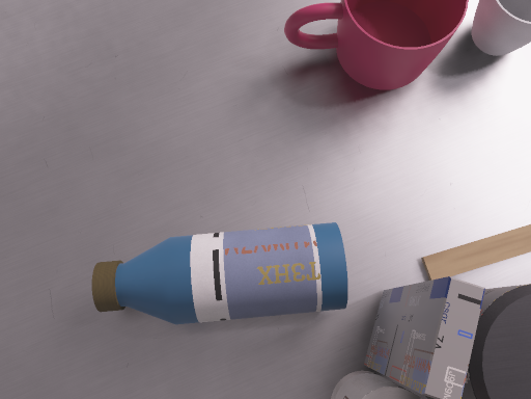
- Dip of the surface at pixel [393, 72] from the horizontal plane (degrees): 86°
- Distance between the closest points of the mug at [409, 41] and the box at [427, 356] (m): 0.14 metres
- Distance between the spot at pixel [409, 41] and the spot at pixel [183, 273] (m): 0.23 metres
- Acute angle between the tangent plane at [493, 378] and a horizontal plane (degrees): 0°
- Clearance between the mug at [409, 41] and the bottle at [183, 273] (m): 0.11 metres
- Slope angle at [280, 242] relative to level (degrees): 33°
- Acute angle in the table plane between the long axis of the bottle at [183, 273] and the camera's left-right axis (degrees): 5°
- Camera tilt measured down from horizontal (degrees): 77°
